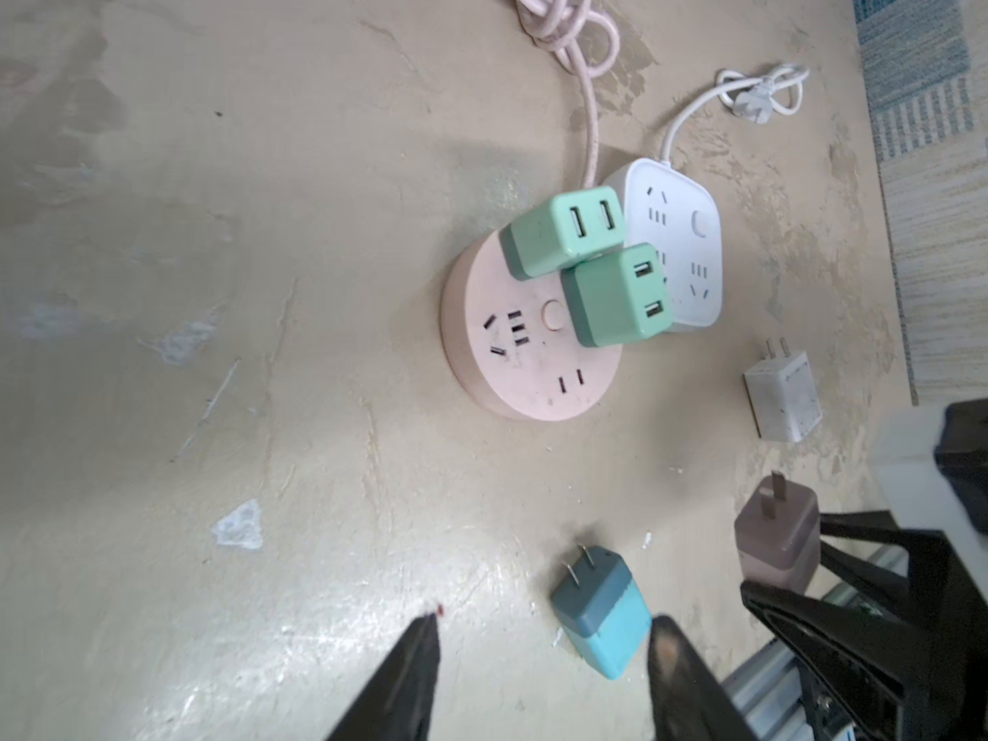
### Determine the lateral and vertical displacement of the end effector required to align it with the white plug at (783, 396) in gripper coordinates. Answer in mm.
right by 191; down by 110

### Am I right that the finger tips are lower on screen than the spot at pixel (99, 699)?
no

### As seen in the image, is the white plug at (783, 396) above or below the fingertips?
above

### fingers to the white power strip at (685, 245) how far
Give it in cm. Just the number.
25.1

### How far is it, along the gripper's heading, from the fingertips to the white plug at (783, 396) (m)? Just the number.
0.230

